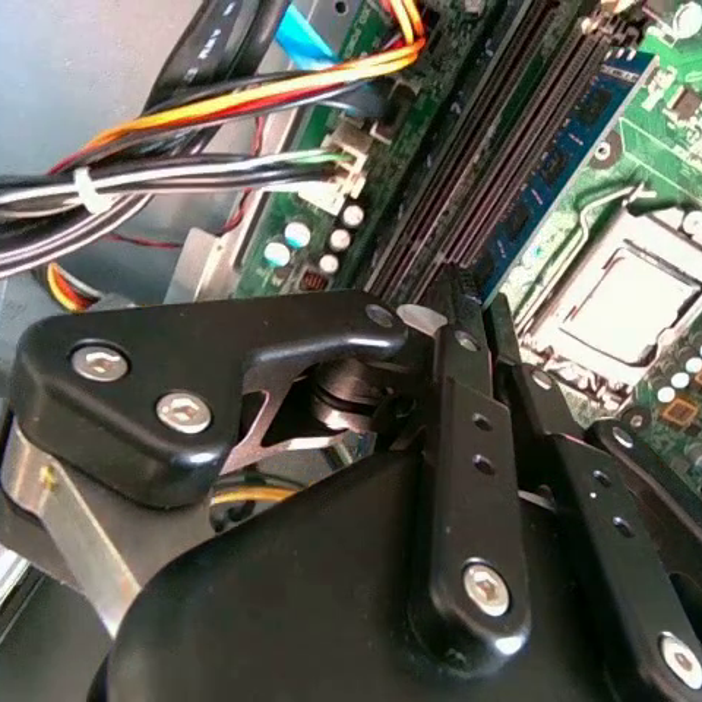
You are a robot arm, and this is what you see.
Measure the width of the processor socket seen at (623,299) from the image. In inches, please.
2.2 inches
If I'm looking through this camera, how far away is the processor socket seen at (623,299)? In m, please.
0.191 meters
